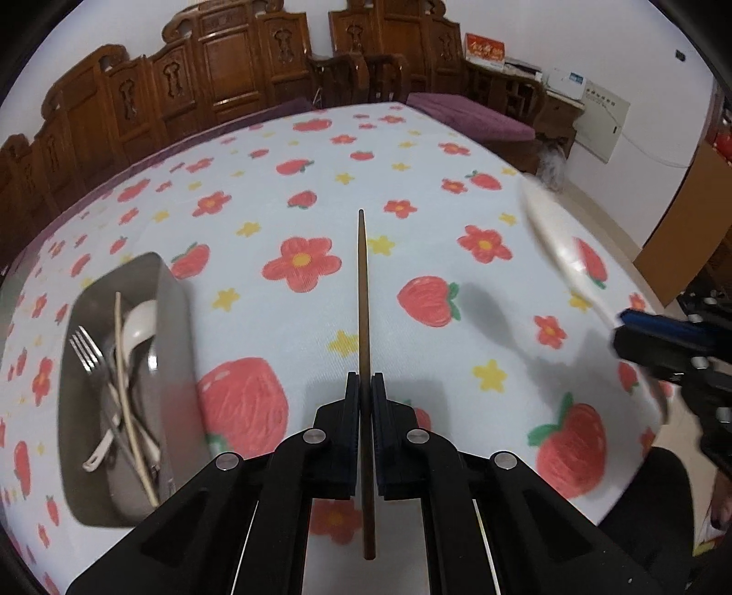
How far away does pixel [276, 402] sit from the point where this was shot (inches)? 6.9 inches
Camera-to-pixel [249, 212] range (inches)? 11.5 inches
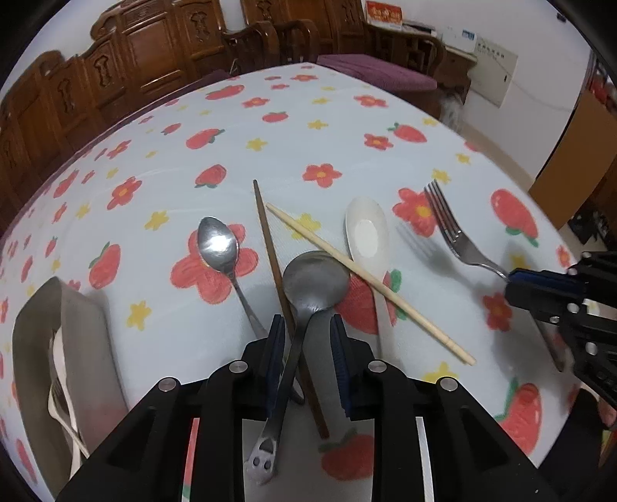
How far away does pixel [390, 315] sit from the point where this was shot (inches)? 5.7 inches
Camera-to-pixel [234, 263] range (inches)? 6.4 inches
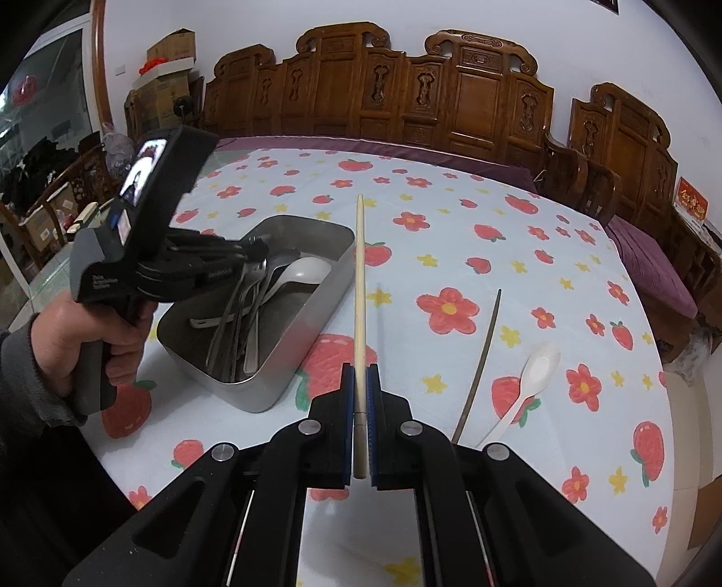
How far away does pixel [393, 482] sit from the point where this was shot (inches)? 2.5 inches
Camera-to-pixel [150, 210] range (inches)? 4.4 inches
